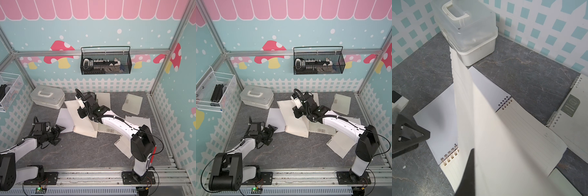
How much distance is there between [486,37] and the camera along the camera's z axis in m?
0.36

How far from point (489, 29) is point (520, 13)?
0.511 ft

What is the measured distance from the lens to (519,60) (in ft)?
1.42

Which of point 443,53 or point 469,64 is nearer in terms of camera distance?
point 469,64

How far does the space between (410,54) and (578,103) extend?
2.270ft

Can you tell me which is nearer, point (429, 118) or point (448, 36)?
point (429, 118)

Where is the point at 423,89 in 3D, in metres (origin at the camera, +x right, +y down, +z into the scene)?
(-0.245, -0.028, 0.377)

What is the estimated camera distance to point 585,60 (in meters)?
0.40

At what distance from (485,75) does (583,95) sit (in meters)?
0.30

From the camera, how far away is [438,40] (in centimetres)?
48.6

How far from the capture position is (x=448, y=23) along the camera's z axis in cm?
33.2

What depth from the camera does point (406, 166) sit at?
281 mm

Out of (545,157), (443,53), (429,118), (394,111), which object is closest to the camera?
(394,111)

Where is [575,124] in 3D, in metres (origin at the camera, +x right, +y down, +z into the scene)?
(0.224, 0.065, 0.325)

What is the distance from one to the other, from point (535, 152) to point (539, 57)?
310 millimetres

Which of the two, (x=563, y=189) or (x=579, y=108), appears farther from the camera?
(x=579, y=108)

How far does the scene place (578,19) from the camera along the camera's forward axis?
34.1 centimetres

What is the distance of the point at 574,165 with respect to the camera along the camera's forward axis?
0.30 metres

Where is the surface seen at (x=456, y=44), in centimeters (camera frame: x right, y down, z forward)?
(-11.1, -16.3, 34.6)

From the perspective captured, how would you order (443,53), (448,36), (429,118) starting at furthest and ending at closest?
(443,53)
(448,36)
(429,118)

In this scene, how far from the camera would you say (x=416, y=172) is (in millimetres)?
276

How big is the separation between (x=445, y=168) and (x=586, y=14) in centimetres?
53.8

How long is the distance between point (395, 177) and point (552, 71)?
22.12 inches
